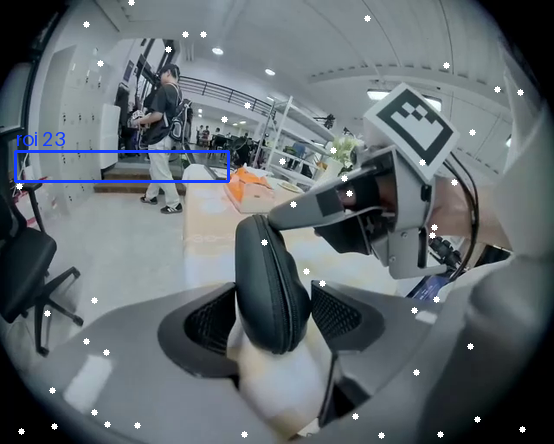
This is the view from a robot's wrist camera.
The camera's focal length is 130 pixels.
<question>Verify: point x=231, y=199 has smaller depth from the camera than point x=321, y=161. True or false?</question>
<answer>True</answer>
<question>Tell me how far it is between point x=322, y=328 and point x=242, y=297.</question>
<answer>2.7 inches</answer>
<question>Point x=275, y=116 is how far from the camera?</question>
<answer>86.9 inches</answer>
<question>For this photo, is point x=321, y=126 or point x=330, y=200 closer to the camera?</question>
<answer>Point x=330, y=200</answer>
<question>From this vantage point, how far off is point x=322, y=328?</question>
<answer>3.3 inches</answer>
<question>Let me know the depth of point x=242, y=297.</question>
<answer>3.8 inches</answer>
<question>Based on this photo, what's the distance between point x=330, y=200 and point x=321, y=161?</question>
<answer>136.2 inches</answer>
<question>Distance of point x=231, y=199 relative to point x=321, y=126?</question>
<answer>112.3 inches</answer>
